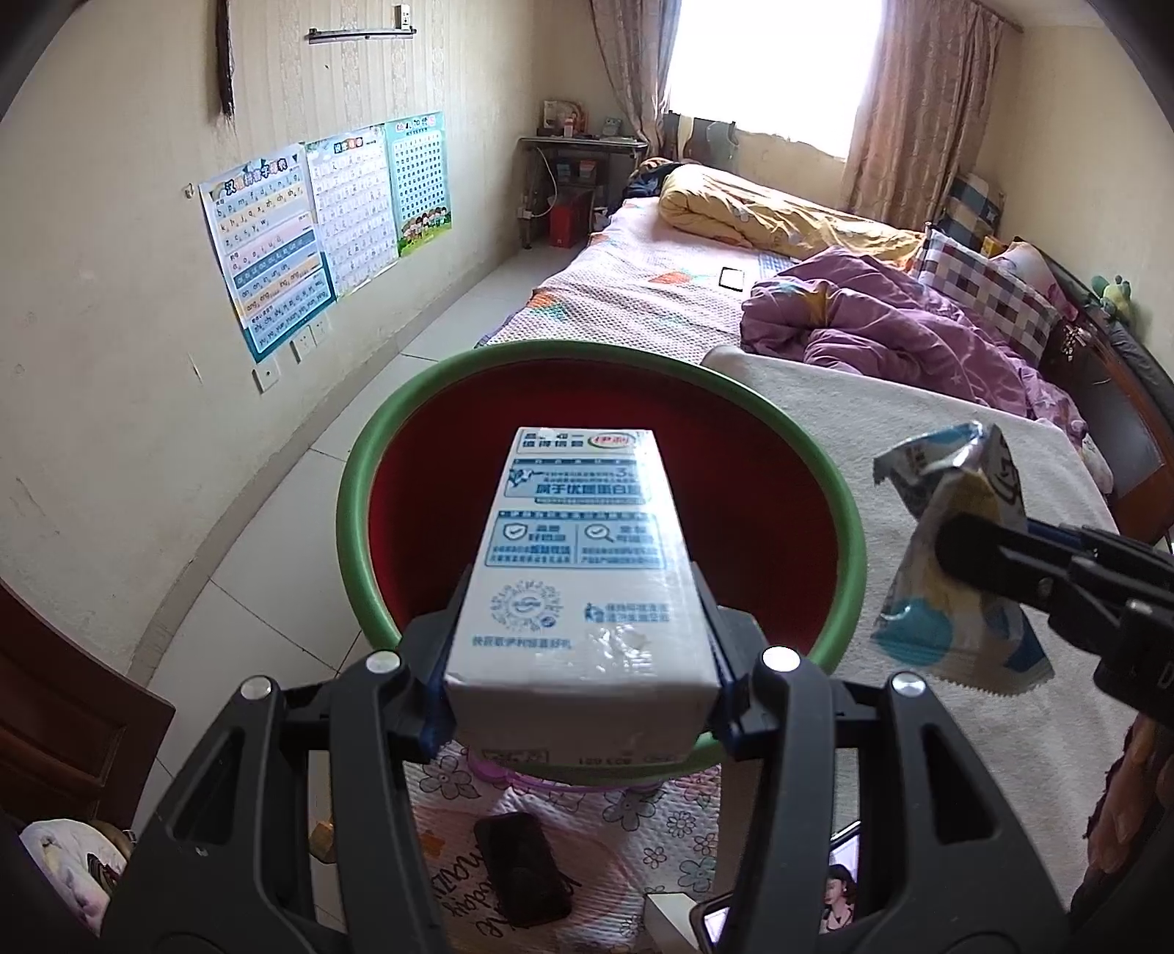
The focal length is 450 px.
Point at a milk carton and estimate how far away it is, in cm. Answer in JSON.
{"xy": [580, 657], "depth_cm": 7.8}
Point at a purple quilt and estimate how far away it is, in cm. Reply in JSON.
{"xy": [841, 310], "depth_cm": 84.4}
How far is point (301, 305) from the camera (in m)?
1.158
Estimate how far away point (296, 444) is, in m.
1.292
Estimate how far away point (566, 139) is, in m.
2.109
